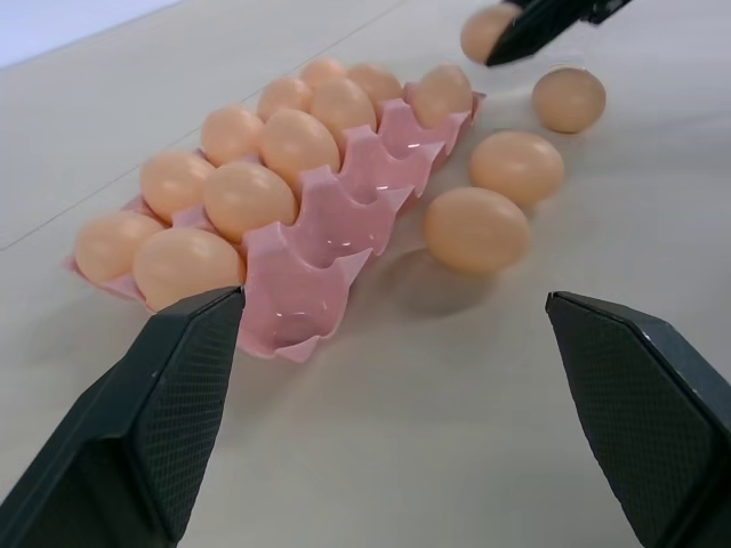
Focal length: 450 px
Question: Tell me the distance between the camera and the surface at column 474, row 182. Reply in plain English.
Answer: 22.5 cm, roughly.

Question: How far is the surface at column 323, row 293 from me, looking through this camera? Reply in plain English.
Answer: I'd say 18.0 cm.

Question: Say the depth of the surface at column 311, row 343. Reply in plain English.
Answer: It's 17.6 cm away.

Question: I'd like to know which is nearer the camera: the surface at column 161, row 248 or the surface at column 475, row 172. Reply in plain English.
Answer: That would be the surface at column 161, row 248.

